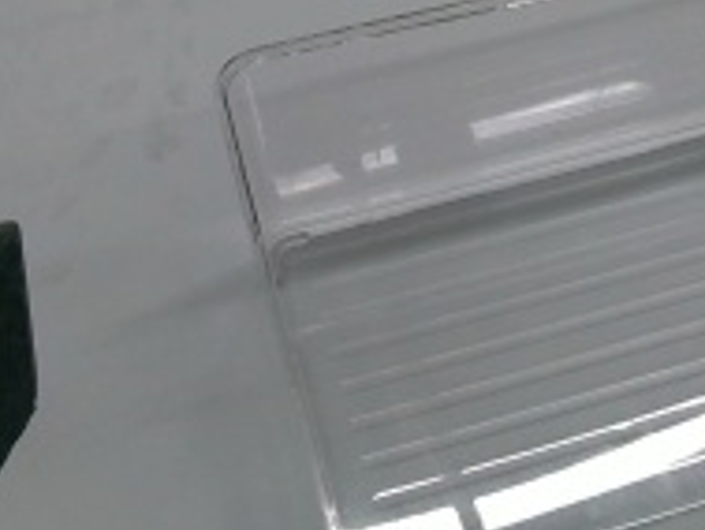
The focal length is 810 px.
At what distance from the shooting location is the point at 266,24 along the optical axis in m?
0.29

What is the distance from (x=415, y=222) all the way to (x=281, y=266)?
0.139 feet

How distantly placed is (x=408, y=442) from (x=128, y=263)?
9.7 cm

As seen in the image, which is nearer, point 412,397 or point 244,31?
point 412,397

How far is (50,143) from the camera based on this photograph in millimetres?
262

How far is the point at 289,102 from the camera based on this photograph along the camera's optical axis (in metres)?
0.27

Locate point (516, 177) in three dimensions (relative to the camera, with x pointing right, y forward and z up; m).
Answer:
(0.050, 0.251, 0.027)

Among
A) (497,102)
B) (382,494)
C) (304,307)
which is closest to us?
(382,494)

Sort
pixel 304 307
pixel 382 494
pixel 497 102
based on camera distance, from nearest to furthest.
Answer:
1. pixel 382 494
2. pixel 304 307
3. pixel 497 102

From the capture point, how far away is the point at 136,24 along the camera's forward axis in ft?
0.95

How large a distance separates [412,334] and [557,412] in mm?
42

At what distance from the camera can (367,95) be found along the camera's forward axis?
0.884 feet

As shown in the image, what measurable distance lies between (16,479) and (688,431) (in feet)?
0.56

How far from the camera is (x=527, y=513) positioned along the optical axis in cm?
20.3

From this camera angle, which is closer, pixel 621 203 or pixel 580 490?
pixel 580 490

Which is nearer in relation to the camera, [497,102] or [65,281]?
[65,281]

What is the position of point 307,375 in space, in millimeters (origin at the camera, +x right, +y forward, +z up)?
(-13, 220, -29)

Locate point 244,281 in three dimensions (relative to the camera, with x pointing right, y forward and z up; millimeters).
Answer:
(-32, 235, -5)

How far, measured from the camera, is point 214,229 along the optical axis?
24.4cm

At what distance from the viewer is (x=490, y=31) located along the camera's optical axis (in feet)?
0.93

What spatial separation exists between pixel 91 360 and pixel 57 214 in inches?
2.07

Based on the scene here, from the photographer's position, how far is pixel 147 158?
0.846 ft

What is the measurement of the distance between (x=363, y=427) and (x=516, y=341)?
0.157 ft
